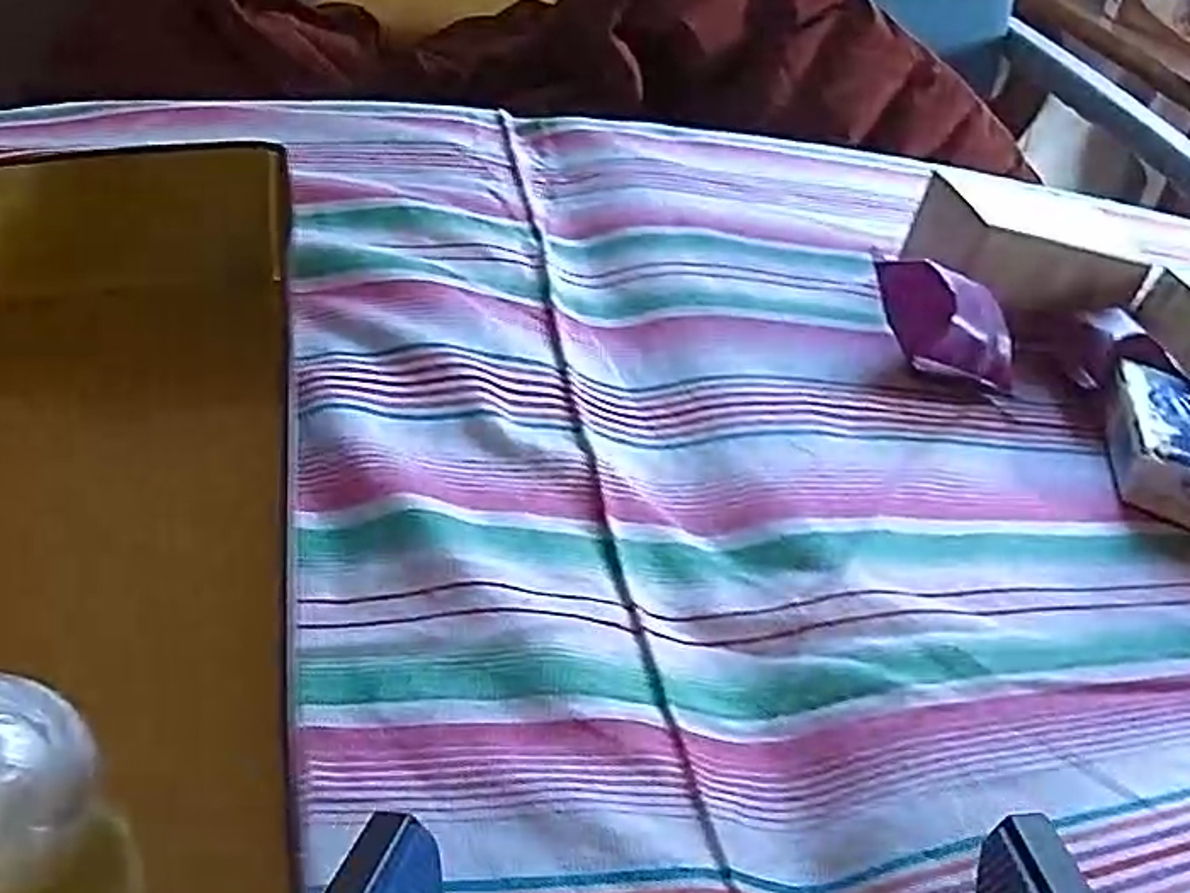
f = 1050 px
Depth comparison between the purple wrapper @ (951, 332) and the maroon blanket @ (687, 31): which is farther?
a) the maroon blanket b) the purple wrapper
a) the maroon blanket
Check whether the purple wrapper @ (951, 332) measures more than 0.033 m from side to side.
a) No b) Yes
b) Yes
